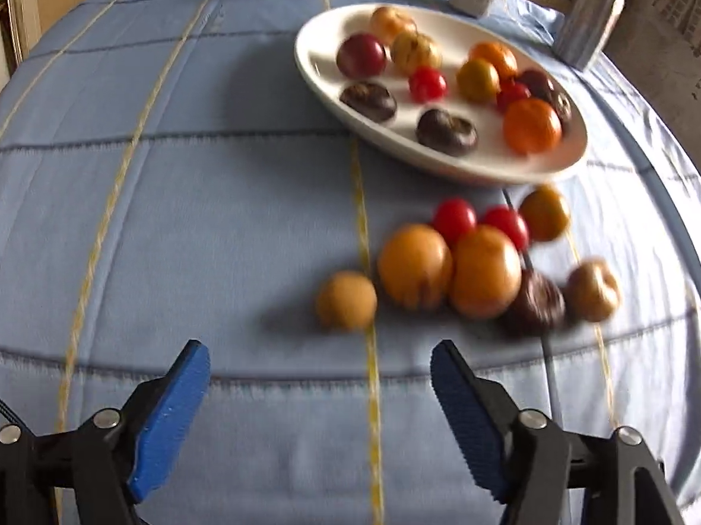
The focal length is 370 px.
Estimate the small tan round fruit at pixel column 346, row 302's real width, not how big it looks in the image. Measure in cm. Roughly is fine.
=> 3 cm.
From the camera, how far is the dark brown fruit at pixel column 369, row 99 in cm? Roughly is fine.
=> 22 cm.
